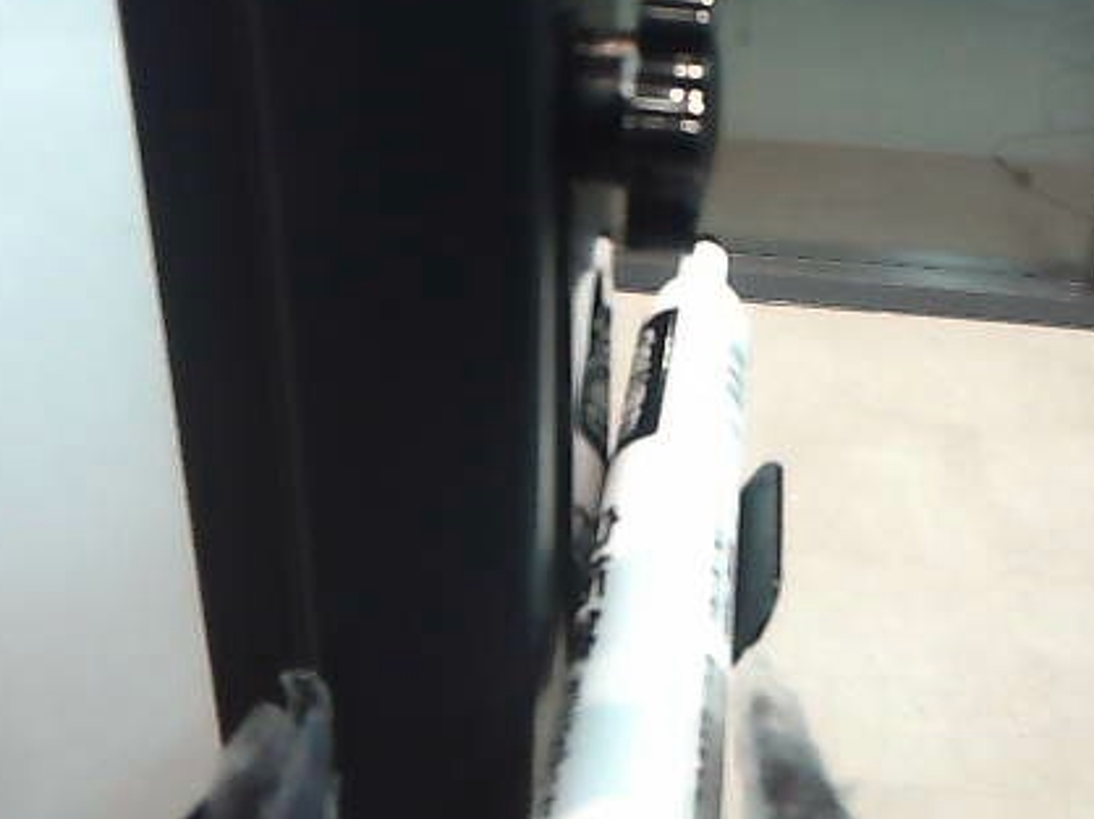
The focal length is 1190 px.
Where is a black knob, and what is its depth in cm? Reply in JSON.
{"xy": [645, 87], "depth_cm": 8.5}
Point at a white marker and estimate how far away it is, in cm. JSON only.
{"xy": [626, 807], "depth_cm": 8.6}
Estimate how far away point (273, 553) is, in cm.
9.9
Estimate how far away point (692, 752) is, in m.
0.092
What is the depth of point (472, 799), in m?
0.101
